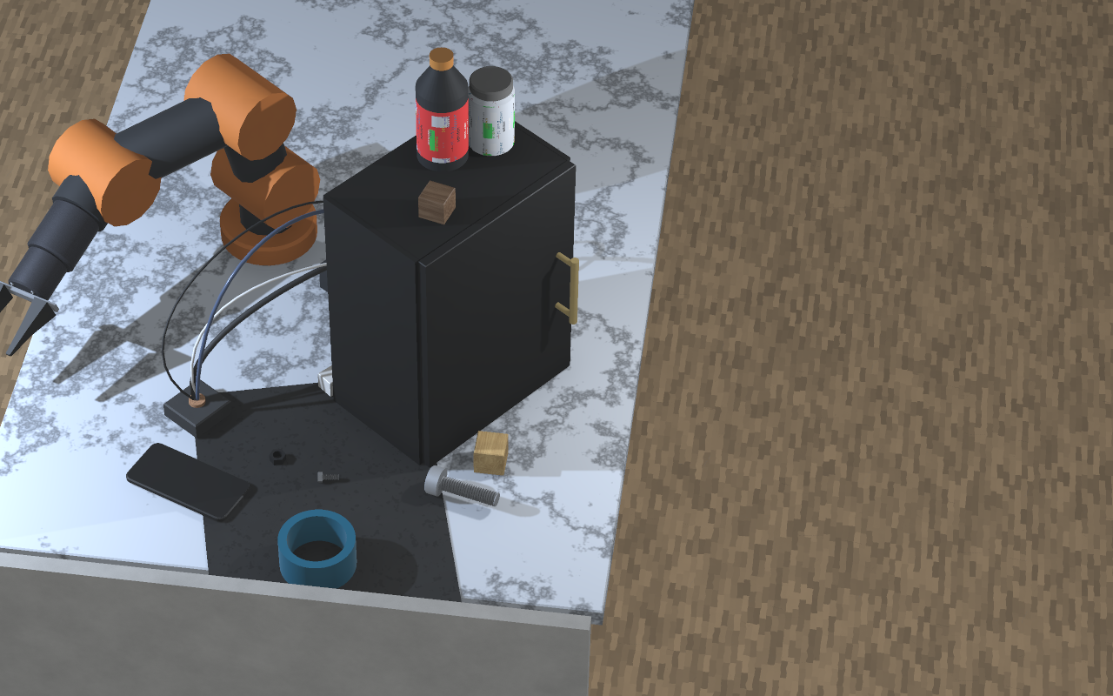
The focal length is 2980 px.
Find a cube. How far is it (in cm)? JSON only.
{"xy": [490, 452], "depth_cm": 389.1}
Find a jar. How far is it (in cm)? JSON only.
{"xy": [491, 110], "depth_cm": 374.1}
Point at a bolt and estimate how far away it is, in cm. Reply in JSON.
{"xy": [457, 487], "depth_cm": 386.6}
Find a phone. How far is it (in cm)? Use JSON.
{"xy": [189, 482], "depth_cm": 388.6}
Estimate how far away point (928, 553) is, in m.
4.773
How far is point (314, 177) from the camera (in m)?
4.143
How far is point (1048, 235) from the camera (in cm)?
530.3
